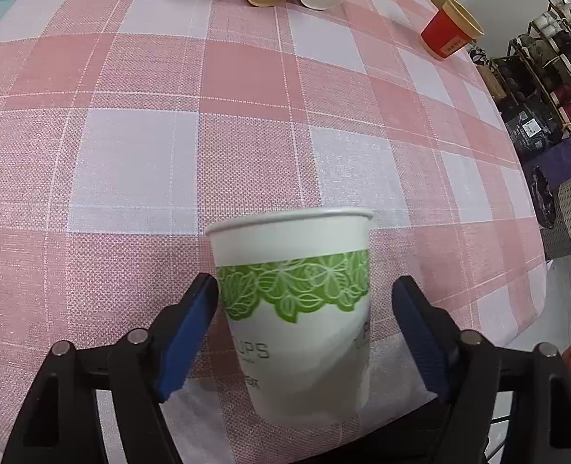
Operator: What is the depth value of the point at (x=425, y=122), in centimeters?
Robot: 25.8 cm
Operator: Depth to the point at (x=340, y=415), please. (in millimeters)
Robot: 95 mm
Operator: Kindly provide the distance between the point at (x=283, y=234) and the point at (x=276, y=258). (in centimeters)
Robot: 0.8 cm
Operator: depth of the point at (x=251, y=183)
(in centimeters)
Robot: 16.8 cm
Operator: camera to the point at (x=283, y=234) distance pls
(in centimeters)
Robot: 8.7 cm
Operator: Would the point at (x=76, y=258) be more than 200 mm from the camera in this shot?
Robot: No
